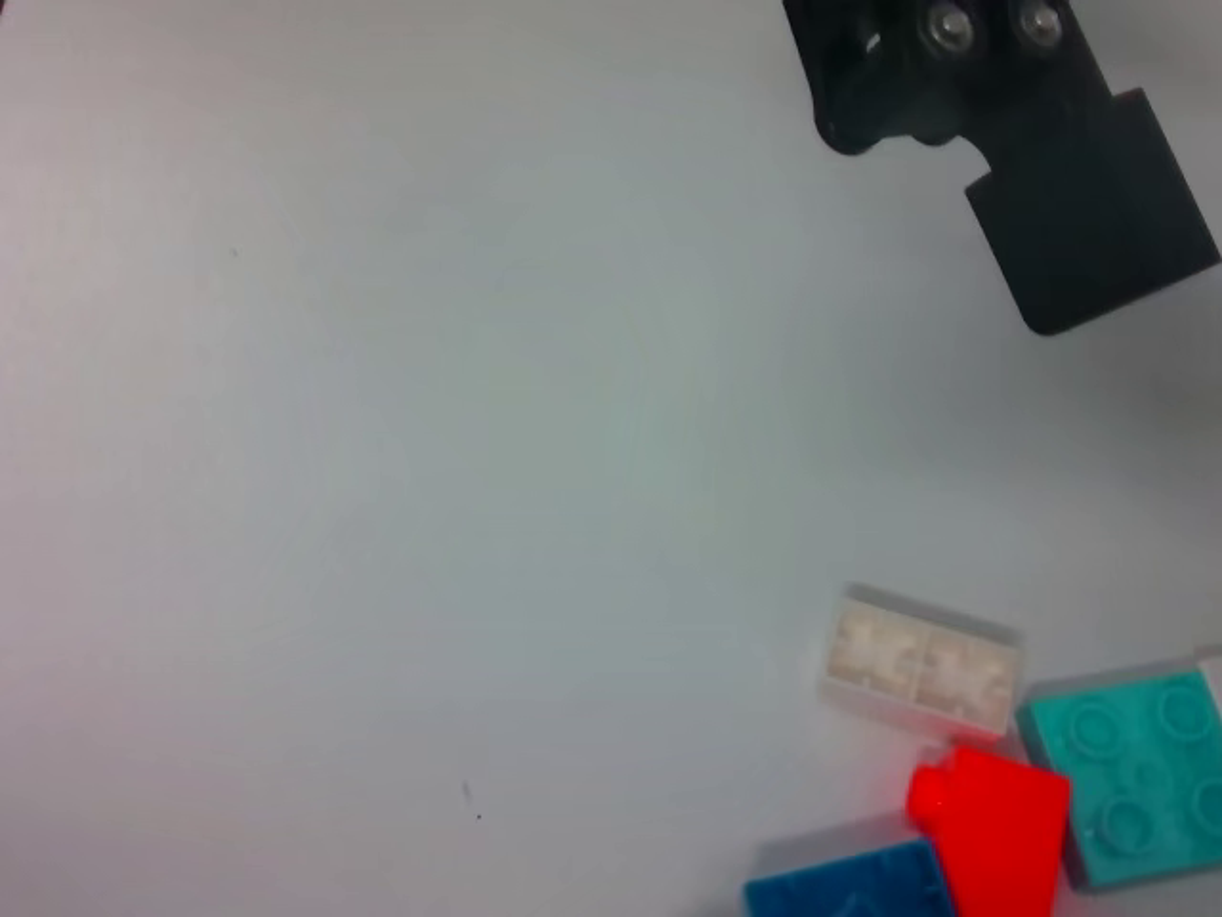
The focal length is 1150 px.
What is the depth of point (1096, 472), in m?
0.22
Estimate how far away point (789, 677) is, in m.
0.21
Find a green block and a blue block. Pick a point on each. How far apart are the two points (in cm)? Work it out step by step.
Green block: at (1138, 744), depth ≈ 19.5 cm
Blue block: at (898, 879), depth ≈ 18.7 cm
Offset in the image plane ≈ 4.7 cm
Depth offset = 19.5 - 18.7 = 0.8 cm
Distance = √(offset in the image plane² + depth offset²) = √(4.7² + 0.8²) = 4.8 cm
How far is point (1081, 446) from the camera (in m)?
0.23
